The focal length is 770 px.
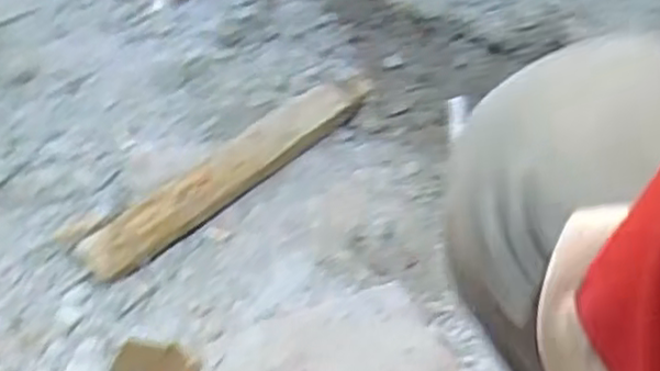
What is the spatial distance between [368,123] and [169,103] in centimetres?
30.1

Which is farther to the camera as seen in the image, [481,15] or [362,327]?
[481,15]

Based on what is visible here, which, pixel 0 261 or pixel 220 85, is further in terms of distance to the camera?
pixel 220 85

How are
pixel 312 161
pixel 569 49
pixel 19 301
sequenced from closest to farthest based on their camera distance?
pixel 19 301, pixel 312 161, pixel 569 49

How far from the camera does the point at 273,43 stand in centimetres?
130.6

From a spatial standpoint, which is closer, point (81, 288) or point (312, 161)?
point (81, 288)

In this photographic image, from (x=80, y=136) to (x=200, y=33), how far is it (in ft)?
1.08

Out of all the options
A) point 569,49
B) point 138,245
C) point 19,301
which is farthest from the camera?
point 569,49

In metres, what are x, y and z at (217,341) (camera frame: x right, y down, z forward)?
(-0.123, 0.170, 0.818)

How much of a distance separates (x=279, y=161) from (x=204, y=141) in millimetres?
135

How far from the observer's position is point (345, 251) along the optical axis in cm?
93.0

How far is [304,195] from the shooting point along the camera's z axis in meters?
1.00

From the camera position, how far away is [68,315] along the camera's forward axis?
2.679 ft

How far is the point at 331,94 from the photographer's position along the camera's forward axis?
3.527 feet

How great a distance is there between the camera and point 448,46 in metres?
1.30

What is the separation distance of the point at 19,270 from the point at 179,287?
0.624 feet

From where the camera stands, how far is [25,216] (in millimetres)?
941

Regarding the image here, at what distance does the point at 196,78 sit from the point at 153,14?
0.813 ft

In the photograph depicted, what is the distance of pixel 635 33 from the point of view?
1.09m

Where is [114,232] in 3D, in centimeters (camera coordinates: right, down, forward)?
(-26.0, 5.6, 90.3)

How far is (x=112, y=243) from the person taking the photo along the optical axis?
0.89 metres

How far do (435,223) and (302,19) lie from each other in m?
0.57

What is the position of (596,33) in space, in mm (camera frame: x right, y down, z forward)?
(360, -204, 1122)
